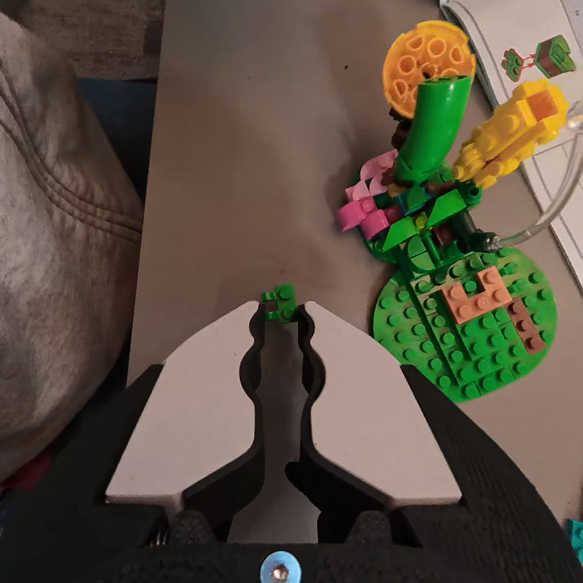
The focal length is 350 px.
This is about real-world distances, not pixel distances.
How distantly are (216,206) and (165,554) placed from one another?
14.2 cm

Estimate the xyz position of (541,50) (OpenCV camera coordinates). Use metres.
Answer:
(0.113, -0.108, 0.176)

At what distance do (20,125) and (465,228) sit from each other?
0.622ft

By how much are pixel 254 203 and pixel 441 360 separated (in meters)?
0.108

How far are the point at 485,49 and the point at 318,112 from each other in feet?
0.259

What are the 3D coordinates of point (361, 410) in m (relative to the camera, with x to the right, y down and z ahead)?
(0.016, 0.028, 0.079)

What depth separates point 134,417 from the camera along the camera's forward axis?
0.076 m

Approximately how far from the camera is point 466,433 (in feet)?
0.241

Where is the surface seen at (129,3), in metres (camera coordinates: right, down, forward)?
(-0.434, -0.759, 1.027)

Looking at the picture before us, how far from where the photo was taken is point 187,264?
0.161m

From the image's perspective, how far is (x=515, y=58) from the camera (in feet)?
0.573

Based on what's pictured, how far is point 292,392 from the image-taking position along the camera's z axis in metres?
0.150

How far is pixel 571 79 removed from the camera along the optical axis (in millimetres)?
175

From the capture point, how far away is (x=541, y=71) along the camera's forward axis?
175 mm

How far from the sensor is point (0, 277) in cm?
14.8

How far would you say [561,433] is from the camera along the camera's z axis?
14.8 centimetres
